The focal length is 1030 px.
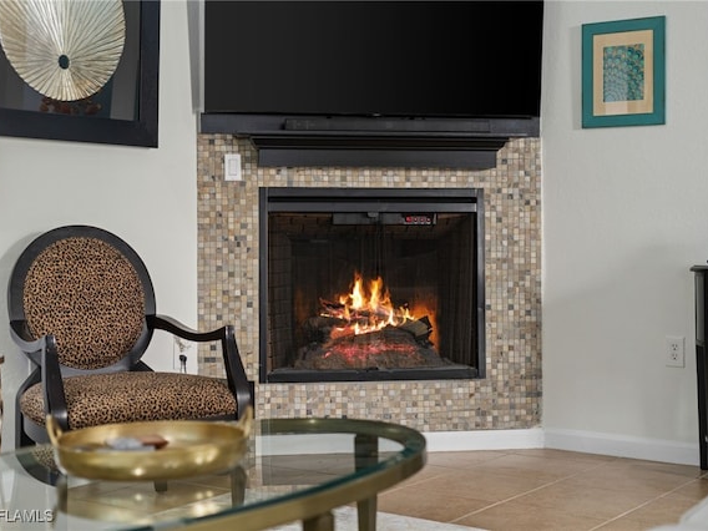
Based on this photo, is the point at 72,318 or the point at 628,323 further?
the point at 628,323

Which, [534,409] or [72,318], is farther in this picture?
[534,409]

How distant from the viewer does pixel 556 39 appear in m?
4.45

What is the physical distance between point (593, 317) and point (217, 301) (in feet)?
5.24

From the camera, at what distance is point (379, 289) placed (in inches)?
177

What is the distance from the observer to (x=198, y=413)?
313 cm

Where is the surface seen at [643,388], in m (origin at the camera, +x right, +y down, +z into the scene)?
(1.21, 0.51, 4.29)

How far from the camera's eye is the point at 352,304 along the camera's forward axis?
4473mm

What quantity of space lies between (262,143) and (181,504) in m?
2.54

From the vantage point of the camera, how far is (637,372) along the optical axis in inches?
169

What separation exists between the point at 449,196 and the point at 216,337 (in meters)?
1.41

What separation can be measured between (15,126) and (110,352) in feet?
2.90

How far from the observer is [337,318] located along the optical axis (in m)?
4.46

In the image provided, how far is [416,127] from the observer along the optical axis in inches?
168

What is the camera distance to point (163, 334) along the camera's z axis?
4.19m

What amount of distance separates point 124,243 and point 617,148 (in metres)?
2.06

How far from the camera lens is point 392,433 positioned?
7.51 ft

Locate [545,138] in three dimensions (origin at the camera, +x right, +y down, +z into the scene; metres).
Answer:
(0.83, -0.55, 4.49)

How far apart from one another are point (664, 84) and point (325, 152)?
1.41 m

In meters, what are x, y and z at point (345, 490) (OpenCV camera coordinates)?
(-0.01, 0.41, 1.86)

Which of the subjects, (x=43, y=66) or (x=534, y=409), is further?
(x=534, y=409)
